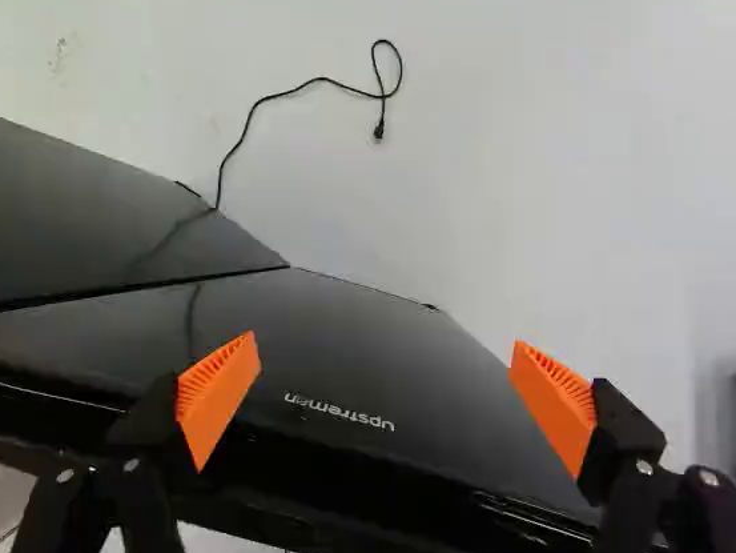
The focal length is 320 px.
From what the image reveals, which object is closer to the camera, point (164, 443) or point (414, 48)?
point (164, 443)

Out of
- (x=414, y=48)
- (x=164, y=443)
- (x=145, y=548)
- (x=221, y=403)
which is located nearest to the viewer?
(x=145, y=548)

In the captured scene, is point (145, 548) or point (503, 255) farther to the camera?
point (503, 255)

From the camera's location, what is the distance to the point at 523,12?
90.0 centimetres

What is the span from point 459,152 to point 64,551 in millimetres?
1024

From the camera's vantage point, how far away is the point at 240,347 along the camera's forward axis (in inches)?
6.51

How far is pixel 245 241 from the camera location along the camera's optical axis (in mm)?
842

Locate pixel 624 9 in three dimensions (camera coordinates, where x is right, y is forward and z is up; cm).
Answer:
(77.7, 88.6, 80.7)

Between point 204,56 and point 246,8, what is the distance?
18.5 cm

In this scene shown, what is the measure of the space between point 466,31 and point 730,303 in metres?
1.209

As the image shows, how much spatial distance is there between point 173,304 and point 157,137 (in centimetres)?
87.7

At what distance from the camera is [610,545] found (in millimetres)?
77

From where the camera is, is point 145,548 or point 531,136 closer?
point 145,548

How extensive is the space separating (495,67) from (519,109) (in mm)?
143

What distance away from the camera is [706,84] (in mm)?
893

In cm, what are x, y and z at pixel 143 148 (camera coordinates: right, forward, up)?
(-64.9, 95.5, 37.0)

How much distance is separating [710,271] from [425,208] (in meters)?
0.950

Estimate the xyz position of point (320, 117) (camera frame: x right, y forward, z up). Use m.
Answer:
(-0.138, 0.939, 0.462)

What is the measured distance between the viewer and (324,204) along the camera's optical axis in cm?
95.6

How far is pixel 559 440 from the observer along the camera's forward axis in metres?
0.128

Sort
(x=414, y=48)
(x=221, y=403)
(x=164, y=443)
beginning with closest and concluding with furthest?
1. (x=164, y=443)
2. (x=221, y=403)
3. (x=414, y=48)

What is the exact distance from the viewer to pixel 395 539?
0.487 feet

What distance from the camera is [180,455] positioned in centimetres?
11.7
